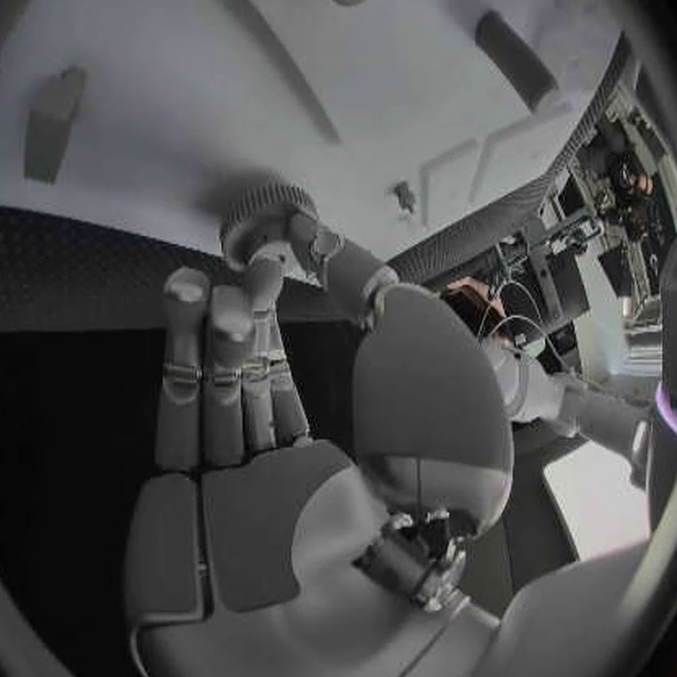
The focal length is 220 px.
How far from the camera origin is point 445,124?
0.355ft

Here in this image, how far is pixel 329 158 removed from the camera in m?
0.112

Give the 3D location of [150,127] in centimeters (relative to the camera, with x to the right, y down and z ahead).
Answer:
(-7.1, -6.5, 4.8)

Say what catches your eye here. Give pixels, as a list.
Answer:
- small gear [262, 220]

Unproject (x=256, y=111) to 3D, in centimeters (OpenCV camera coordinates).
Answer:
(-3.3, -7.8, 6.9)

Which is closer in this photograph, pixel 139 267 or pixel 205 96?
pixel 205 96

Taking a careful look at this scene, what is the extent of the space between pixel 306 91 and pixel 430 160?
111 mm

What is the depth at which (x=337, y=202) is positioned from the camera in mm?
154

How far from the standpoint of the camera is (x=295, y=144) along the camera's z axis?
93mm

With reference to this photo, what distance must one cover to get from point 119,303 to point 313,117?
0.666 ft

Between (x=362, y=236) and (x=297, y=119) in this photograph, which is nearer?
(x=297, y=119)

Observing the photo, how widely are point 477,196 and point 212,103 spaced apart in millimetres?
280

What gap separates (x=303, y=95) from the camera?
7.1cm

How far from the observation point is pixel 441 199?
19.0 centimetres

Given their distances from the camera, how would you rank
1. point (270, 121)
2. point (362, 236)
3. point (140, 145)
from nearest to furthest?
point (140, 145) < point (270, 121) < point (362, 236)

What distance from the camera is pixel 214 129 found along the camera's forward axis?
0.066 metres

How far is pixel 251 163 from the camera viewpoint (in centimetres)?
9.3
